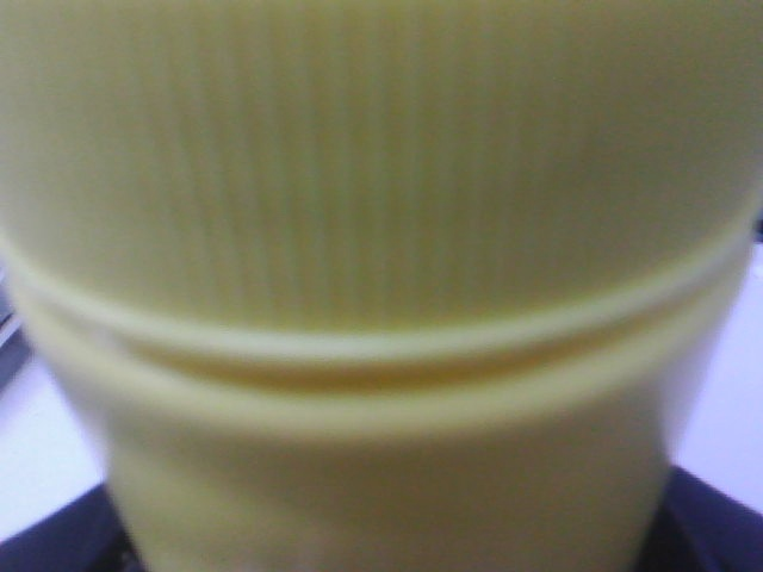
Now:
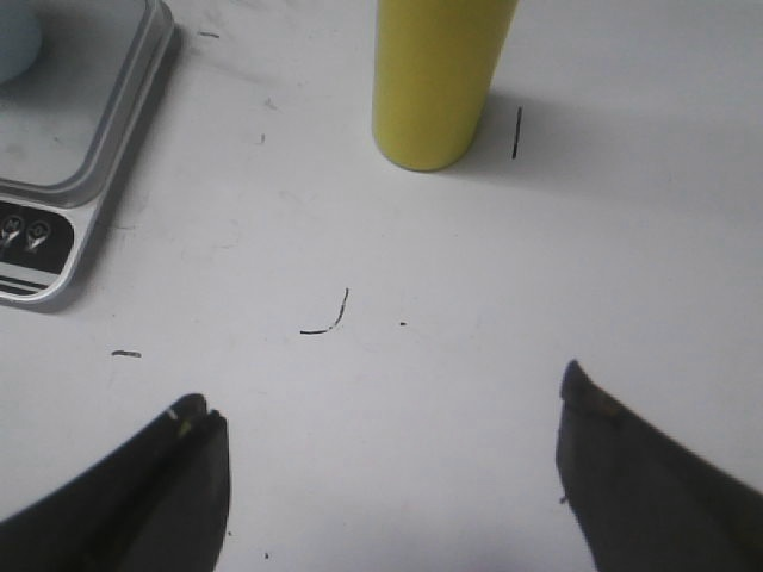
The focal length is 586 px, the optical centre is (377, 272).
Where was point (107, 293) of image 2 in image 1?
out of view
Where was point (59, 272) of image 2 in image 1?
out of view
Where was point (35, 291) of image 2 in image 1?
out of view
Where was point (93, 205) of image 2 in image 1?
out of view
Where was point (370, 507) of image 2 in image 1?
out of view
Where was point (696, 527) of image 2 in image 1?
on the gripper
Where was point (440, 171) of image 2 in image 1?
out of view
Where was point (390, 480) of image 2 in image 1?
out of view
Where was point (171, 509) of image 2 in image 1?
on the gripper
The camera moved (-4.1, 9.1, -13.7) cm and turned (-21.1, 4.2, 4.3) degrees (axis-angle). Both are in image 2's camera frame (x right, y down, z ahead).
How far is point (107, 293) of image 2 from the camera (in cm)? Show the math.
Same point in image 1: out of view, so can't triangulate
Depth ≈ 32.2 cm
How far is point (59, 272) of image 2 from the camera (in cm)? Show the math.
Same point in image 1: out of view, so can't triangulate
Depth ≈ 30.4 cm
